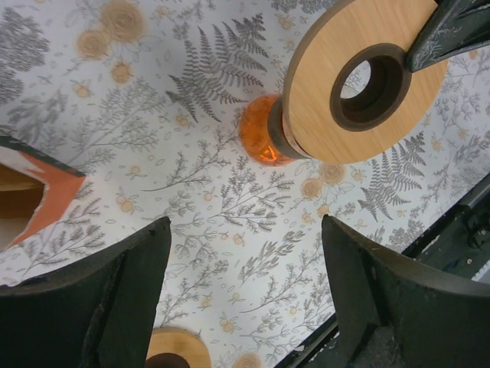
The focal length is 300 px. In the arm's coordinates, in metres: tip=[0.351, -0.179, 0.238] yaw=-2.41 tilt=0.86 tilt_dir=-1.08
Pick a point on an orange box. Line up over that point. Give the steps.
Orange box: pixel (23, 212)
Spot straight below the gripper: (197, 194)
Gap right in the image ≈ -0.151 m
Gap up in the image ≈ -0.006 m
Image right, in the arm's axes = (cos(yaw), sin(yaw)) = (cos(-2.41), sin(-2.41)) = (-0.744, -0.668)
Image up, in the arm's axes = (-sin(yaw), cos(yaw)) = (0.668, -0.744)
Move = gap right · image right + gap up · image up = -0.151 · (-0.744, -0.668) + (-0.006) · (0.668, -0.744) = (0.108, 0.105) m
Target = tip + move = (0.351, -0.179) + (0.108, 0.105) = (0.459, -0.074) m
Distance to move = √(0.108² + 0.105²) = 0.151 m
Lined up already (within 0.02 m)? 0.151 ≥ 0.02, so no
